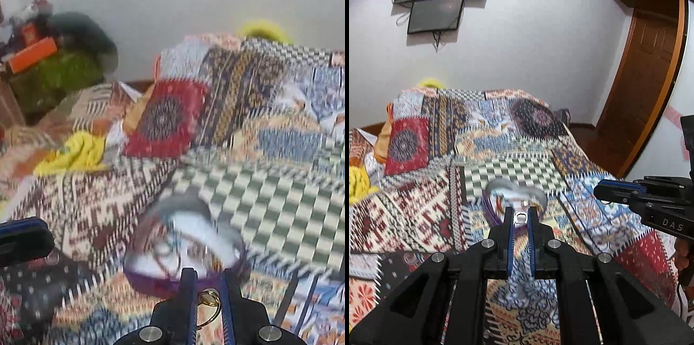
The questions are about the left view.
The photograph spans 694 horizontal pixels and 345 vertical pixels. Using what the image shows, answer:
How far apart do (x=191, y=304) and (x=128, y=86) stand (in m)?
1.032

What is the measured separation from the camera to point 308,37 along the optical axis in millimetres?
1148

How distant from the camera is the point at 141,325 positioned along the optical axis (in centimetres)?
20.4

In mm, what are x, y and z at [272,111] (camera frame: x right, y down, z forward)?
(185, -118, 509)

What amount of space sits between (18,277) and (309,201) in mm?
316

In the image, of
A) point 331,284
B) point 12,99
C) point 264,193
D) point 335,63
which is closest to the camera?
point 331,284

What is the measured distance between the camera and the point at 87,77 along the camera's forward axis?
1.685 m

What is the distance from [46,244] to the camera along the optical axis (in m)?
0.147

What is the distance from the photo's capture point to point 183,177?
1.076 feet

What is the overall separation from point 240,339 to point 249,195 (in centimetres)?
23.1

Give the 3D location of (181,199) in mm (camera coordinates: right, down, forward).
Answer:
(9, 26, 276)

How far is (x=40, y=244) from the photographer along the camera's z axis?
14.5 centimetres

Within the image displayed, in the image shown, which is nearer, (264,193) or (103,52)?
(264,193)

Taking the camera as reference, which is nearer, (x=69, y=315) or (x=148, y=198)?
(x=69, y=315)

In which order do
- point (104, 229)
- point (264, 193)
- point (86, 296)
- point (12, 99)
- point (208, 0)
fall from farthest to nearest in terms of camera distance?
1. point (12, 99)
2. point (208, 0)
3. point (104, 229)
4. point (264, 193)
5. point (86, 296)

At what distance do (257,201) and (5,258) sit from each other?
0.775 feet

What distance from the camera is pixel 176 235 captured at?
249mm

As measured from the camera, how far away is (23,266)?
0.901 ft

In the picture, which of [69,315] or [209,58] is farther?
[209,58]

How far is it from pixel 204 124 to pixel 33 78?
4.348 ft

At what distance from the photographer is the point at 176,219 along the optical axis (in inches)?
10.34

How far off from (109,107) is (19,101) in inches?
39.83

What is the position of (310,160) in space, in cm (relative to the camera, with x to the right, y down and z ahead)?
(18.3, -2.0, 35.6)
